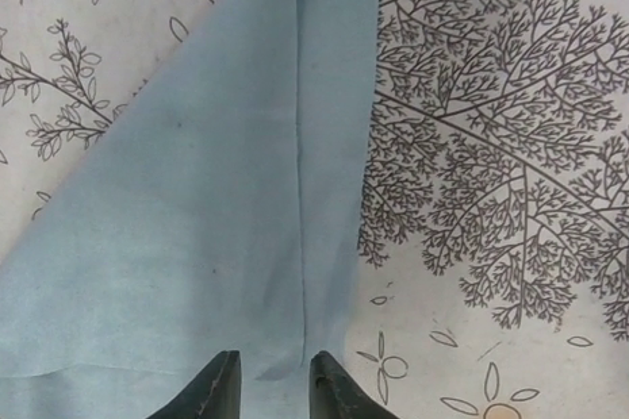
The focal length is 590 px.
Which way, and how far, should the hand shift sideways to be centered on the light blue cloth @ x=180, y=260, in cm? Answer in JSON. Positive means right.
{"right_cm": -2.5}

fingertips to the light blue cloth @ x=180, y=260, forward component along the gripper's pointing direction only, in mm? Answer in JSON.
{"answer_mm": 27}

